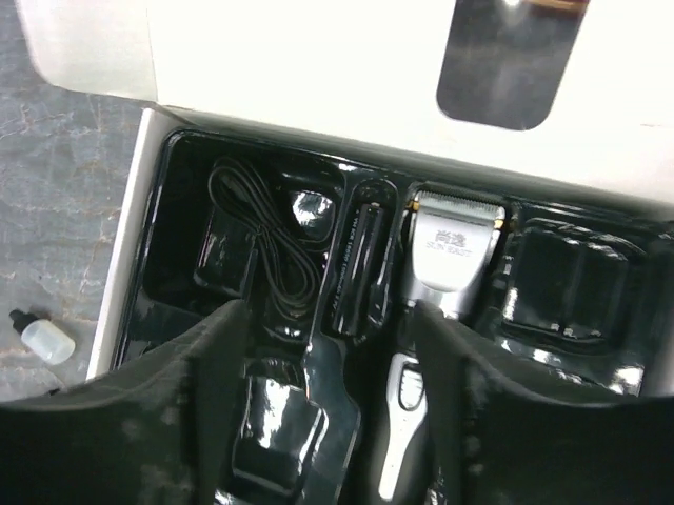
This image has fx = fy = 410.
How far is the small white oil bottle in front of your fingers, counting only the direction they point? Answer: Still 0.065 meters.
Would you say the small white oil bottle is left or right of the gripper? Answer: Left, no doubt.
